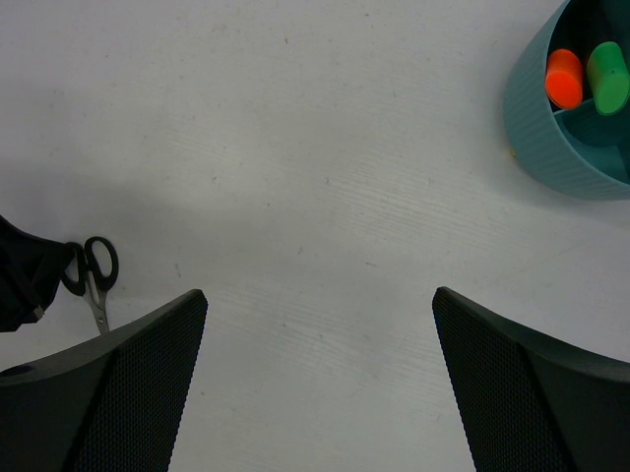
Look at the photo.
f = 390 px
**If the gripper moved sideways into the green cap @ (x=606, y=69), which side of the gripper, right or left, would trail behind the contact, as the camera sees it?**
left

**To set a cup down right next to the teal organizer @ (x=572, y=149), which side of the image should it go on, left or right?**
right

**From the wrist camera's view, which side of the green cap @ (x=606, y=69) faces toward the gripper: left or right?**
left

